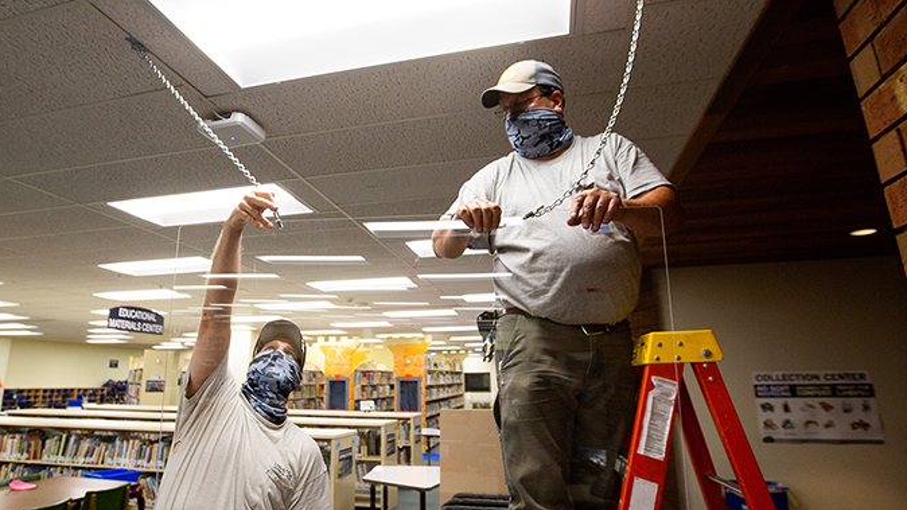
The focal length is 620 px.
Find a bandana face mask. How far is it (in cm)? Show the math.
Position in the image: (537, 132)
Edge pixels: (505, 131), (571, 132)
Apparent size = sqrt((571 - 505)^2 + (132 - 131)^2) = 66 px
Physical size ≈ 17.3 cm
Distance from the camera = focal length * physical size / apparent size = 620 * 17.3 / 66 = 162.5 cm
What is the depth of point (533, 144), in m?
1.60
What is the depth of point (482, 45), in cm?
234.2
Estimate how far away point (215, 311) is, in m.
1.54
